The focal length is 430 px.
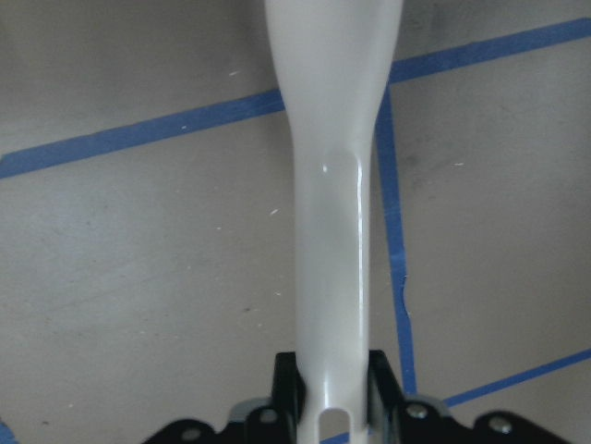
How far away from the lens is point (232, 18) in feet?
0.600

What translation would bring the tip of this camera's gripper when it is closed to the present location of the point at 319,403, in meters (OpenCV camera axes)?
(-0.005, 0.001, -0.020)

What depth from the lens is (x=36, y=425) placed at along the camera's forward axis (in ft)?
0.804

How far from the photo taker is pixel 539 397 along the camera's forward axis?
0.341 m

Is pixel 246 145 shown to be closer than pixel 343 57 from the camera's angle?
No

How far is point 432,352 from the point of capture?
293 millimetres

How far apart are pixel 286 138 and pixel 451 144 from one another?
3.57 inches

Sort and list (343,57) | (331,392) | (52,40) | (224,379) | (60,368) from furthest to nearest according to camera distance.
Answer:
(224,379) → (60,368) → (52,40) → (331,392) → (343,57)

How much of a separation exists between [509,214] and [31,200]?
25.8cm

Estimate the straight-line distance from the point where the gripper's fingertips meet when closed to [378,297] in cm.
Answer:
10.9

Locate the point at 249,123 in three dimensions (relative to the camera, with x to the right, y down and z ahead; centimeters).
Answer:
(-2.2, -4.7, 20.2)

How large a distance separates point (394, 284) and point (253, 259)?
0.295 feet

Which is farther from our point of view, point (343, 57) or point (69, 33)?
point (69, 33)

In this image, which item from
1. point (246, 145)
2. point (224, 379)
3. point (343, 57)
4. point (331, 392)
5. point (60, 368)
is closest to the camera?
point (343, 57)

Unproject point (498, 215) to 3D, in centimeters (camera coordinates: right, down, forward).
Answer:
(12.1, -0.5, 25.7)

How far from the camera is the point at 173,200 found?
0.209 metres

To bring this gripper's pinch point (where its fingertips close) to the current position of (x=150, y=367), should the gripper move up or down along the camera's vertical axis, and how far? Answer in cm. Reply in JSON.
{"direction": "down", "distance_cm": 2.5}

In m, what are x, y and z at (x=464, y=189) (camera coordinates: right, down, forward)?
(0.095, -0.020, 0.244)

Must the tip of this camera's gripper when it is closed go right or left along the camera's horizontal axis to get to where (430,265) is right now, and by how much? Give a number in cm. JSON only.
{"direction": "right", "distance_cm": 7.0}

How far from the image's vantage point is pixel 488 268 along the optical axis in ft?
0.897

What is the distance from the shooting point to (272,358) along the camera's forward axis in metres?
0.263

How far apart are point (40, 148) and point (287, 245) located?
0.411 feet

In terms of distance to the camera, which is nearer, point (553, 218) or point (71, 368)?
point (71, 368)

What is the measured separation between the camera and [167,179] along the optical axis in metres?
0.204

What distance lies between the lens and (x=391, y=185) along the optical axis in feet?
0.764

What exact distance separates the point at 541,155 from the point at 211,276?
20.0 centimetres
